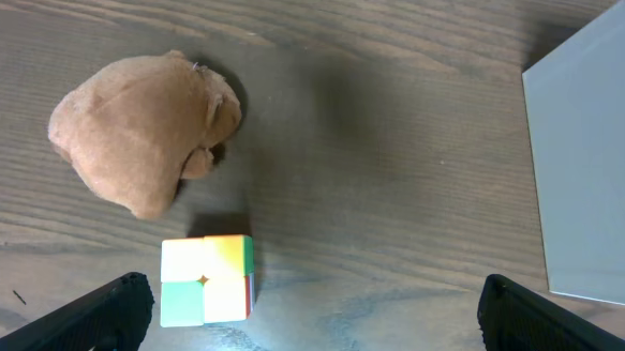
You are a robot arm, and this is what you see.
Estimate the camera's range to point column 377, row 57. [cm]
29.8 cm
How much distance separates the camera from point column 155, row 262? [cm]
25.2 cm
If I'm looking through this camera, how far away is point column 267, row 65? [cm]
29.0 cm
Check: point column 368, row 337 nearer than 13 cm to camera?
No
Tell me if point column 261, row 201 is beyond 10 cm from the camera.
Yes
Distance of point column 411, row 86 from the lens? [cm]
29.4 cm
